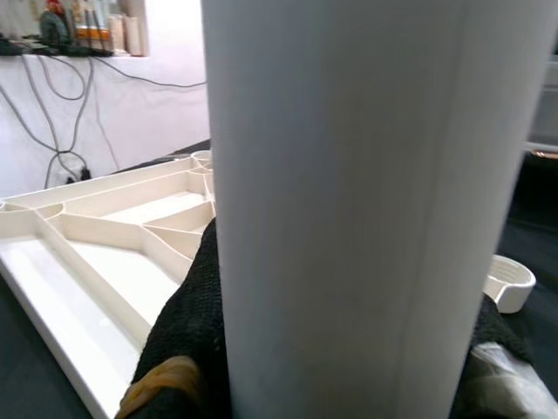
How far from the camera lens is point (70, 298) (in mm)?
258

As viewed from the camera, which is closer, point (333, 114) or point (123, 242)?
point (333, 114)

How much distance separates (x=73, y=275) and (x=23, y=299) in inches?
1.38

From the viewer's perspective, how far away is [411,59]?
4.0 cm

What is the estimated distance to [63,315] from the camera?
0.24 m

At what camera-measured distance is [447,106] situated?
4.2 cm

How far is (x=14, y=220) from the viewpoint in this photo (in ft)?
1.13

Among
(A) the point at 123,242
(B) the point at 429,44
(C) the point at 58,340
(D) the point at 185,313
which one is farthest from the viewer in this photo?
(A) the point at 123,242

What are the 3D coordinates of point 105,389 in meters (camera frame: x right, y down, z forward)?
(-0.095, 0.101, 0.196)

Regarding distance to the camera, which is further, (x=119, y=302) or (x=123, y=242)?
(x=123, y=242)

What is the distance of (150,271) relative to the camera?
30.3 centimetres

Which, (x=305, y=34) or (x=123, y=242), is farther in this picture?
(x=123, y=242)

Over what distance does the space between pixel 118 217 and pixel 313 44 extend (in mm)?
408

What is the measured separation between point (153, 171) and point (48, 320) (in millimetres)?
278

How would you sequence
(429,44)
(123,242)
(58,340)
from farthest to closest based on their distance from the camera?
(123,242) > (58,340) > (429,44)

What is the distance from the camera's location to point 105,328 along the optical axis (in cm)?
23.7

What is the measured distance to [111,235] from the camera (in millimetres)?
340

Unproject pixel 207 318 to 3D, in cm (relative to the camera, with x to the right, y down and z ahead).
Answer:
(-1.2, 1.9, 6.1)

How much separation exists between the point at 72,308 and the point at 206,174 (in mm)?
271

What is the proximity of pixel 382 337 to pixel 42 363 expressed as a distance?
258mm

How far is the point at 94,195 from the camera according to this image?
15.44 inches

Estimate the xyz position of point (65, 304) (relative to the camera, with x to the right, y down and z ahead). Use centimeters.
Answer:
(-15.1, 6.9, 25.2)

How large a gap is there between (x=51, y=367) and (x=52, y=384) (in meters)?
0.01
